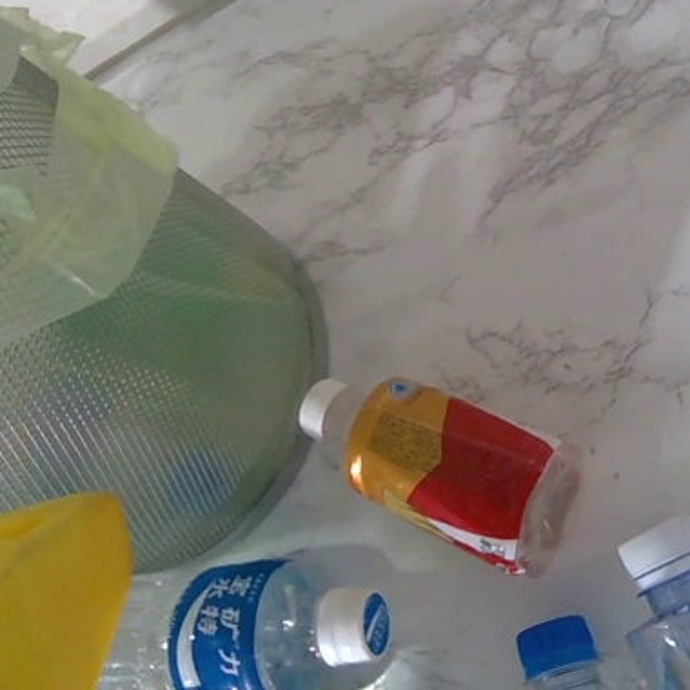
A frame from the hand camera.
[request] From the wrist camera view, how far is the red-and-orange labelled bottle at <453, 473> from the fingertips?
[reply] The straight-line distance between the gripper tips and the red-and-orange labelled bottle at <453, 473> is 8.0 in.
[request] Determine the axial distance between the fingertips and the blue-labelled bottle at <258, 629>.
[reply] In the gripper's forward direction, the gap from the tips to the blue-labelled bottle at <258, 629> measures 5.4 in.
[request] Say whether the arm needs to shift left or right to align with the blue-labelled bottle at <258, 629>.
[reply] Aligning the TCP with the blue-labelled bottle at <258, 629> requires a shift to the left.
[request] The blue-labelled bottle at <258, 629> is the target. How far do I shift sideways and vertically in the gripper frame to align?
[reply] The in-plane displacement from the gripper axis to the blue-labelled bottle at <258, 629> amounts to 3.0 in to the left and 7.7 in down.
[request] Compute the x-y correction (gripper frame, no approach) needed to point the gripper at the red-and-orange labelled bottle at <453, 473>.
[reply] To line the gripper up with the red-and-orange labelled bottle at <453, 473> in its own frame, it should move 0.2 in to the right and 5.0 in down.
